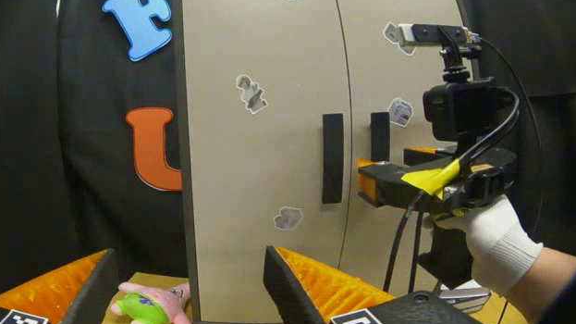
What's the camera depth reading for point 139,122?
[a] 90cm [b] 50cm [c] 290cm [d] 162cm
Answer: [a]
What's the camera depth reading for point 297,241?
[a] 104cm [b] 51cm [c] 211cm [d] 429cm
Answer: [b]
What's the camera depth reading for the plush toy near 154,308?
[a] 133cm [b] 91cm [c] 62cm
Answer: [c]
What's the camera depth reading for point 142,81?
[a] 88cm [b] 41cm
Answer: [a]
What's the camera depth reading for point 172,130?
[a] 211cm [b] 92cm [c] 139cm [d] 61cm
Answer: [b]
